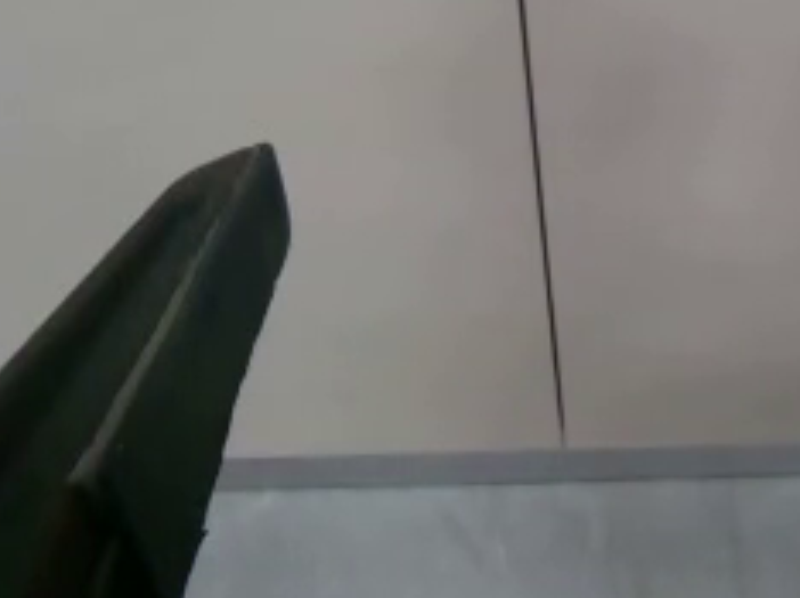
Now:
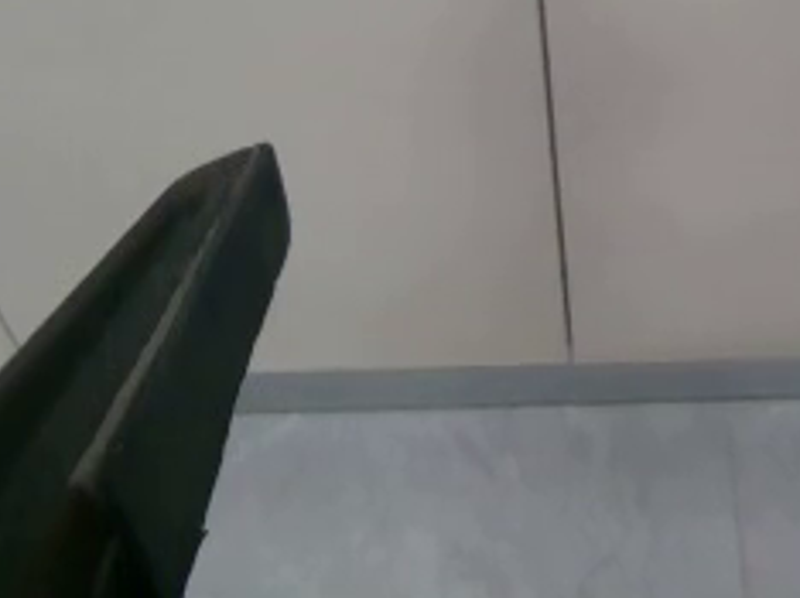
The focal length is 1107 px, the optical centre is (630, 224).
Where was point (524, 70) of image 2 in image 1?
[511, 150]
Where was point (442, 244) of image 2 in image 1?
[423, 329]
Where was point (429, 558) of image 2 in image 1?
out of view
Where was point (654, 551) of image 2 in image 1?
out of view
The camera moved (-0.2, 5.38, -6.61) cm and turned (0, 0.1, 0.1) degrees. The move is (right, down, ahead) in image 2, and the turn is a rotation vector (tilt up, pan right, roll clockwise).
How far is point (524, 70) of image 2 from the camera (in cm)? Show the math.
Same point in image 1: (511, 150)
Lens distortion: small
Corrected for the turn = (511, 150) rotated by (0, -0.1, -0.1) degrees = (509, 150)
Parallax in y = 150 − 70 = 80 px
Pixels from centre = 150 − 224 = -74 px
Depth = (focal length × move down − pixels from centre × move ahead) ÷ parallax = (1107 × 5.38 − (-74) × (-6.61)) ÷ 80 = (5955.66 − 489.14) ÷ 80 = 5466.52 ÷ 80 = 68.3 cm
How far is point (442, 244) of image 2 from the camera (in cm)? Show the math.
Same point in image 1: (423, 329)
Lens distortion: small
Corrected for the turn = (423, 329) rotated by (0, -0.1, -0.1) degrees = (421, 329)
Parallax in y = 329 − 244 = 85 px
Pixels from centre = 329 − 224 = 105 px
Depth = (focal length × move down − pixels from centre × move ahead) ÷ parallax = (1107 × 5.38 − 105 × (-6.61)) ÷ 85 = (5955.66 − (-694.05)) ÷ 85 = 6649.71 ÷ 85 = 78.2 cm
